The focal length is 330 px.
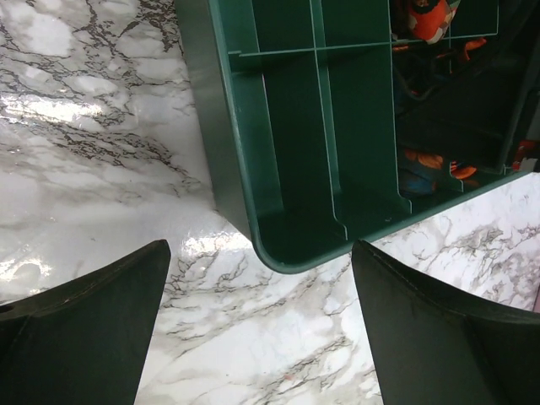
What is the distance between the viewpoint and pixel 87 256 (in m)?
0.209

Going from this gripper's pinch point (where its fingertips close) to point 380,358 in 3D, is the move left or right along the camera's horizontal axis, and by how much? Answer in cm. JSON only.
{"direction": "right", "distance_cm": 4.4}

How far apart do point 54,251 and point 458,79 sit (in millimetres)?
268

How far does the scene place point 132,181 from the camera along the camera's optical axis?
214mm

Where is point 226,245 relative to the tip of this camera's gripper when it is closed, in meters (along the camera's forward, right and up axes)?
(0.106, -0.029, -0.012)

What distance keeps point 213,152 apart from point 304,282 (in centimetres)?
15.2

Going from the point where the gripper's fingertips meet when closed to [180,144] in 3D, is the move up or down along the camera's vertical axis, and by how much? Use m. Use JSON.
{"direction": "up", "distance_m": 0.061}

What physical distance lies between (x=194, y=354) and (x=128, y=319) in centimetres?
17.1

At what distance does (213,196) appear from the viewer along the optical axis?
242 mm

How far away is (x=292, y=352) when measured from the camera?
308 mm

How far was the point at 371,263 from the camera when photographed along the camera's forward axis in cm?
12.2

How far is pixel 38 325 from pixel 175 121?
0.173 m

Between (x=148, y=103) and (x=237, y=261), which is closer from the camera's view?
(x=148, y=103)

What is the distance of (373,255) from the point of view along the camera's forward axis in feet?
0.399

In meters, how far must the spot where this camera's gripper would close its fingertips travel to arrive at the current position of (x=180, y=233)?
0.105

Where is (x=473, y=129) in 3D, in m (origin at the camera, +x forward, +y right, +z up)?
(0.202, 0.124, 0.048)

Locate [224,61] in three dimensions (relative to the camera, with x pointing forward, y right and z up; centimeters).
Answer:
(13.8, -2.0, 6.1)

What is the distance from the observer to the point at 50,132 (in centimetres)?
18.8

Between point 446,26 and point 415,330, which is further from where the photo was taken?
point 446,26

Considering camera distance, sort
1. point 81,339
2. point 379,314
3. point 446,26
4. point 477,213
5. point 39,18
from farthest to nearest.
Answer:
point 477,213 → point 446,26 → point 39,18 → point 379,314 → point 81,339

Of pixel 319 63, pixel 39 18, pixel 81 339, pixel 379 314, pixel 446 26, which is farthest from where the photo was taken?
pixel 319 63

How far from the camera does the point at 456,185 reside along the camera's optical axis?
0.803 feet

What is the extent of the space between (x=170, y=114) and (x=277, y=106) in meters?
0.073

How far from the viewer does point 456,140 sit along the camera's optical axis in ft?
0.699

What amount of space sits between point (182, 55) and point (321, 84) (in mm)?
109

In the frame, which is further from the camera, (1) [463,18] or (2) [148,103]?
(1) [463,18]

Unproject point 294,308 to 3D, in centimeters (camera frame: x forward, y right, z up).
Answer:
(29.9, 2.0, -9.2)
